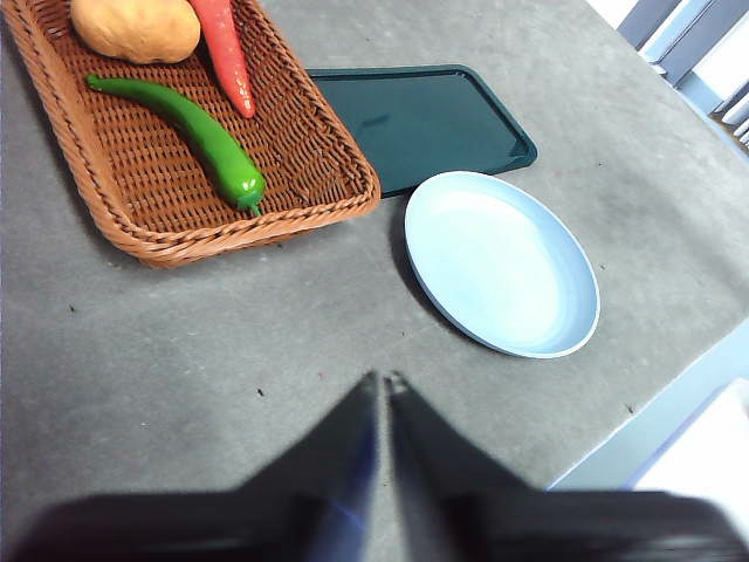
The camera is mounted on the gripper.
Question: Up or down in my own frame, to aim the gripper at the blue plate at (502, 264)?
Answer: down

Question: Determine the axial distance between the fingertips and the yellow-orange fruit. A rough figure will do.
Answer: roughly 0.32 m

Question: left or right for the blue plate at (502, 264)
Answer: right

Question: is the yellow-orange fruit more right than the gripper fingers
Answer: no

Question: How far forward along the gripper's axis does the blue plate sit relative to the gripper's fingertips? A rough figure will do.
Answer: roughly 0.36 m

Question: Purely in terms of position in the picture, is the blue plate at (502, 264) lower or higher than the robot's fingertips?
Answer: higher

